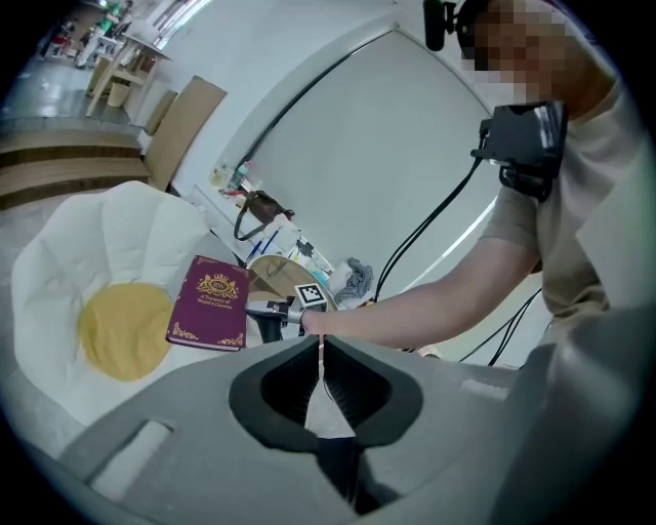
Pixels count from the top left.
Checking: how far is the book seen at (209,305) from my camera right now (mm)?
It's 275 mm away.
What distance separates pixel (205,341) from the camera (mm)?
About 228 mm from the camera.
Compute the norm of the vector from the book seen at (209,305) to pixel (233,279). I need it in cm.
~8.4 cm
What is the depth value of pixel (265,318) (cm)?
I'd say 31.9 cm.
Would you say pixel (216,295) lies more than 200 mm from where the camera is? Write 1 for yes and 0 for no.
1
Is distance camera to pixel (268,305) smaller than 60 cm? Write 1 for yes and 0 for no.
1
